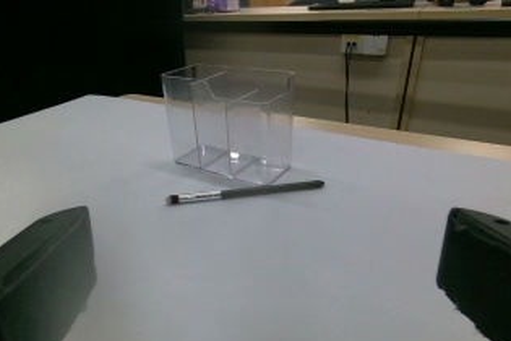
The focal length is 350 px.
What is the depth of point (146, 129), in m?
0.521
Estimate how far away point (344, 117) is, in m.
1.536
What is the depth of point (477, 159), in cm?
37.8
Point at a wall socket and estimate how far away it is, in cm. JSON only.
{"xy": [369, 44], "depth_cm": 135.3}
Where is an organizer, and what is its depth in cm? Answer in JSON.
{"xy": [229, 103], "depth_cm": 32.6}
